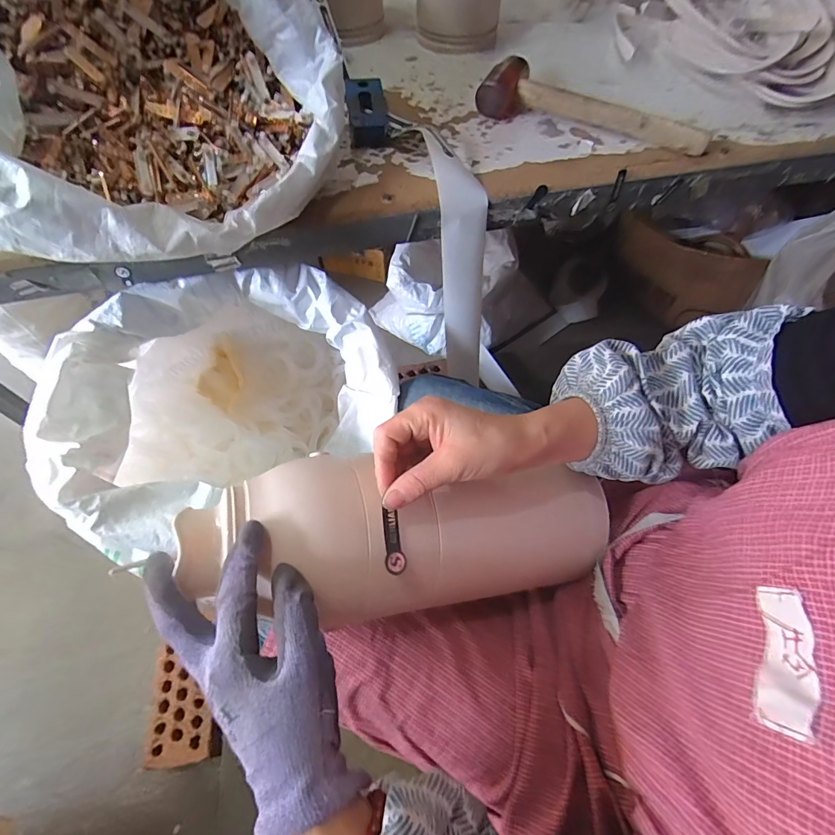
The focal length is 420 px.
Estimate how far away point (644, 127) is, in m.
0.517
